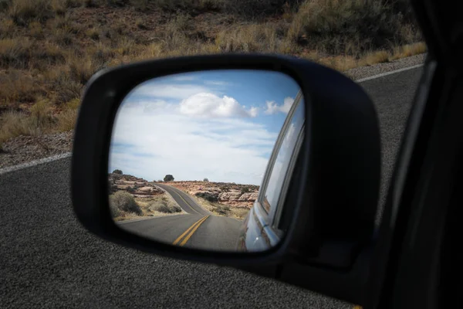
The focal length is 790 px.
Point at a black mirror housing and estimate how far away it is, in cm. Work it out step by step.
Position in the image: (315, 181)
Edge pixels: (76, 137), (377, 184)
Size in pixels = √((377 - 76)² + (184 - 137)²) = 305 px
Actual size ≈ 24.0 cm
Depth = focal length × actual size / size in pixels = 790 × 24.0 / 305 = 62.2 cm
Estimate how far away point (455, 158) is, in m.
0.57
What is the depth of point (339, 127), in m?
0.61
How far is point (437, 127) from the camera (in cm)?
57.9
